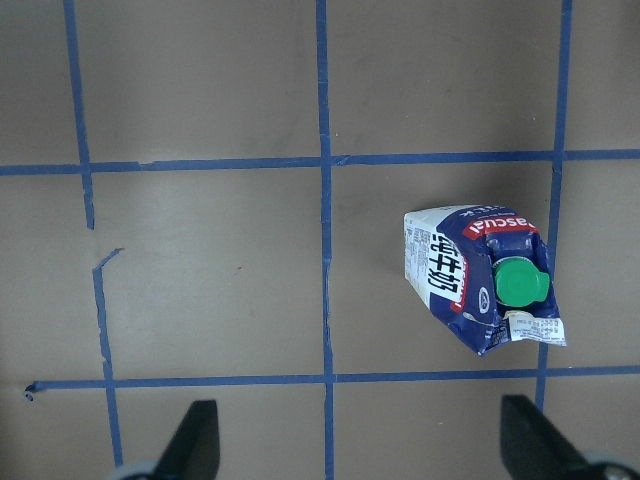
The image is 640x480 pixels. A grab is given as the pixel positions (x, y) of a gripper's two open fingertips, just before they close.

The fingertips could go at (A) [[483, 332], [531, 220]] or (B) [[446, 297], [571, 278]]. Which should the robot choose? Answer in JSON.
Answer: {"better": "B", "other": "finger_hits_object"}

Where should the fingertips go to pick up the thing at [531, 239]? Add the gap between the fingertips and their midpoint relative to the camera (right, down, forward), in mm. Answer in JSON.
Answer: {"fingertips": [[442, 345], [566, 311]], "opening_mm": 90, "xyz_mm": [126, 65, 326]}

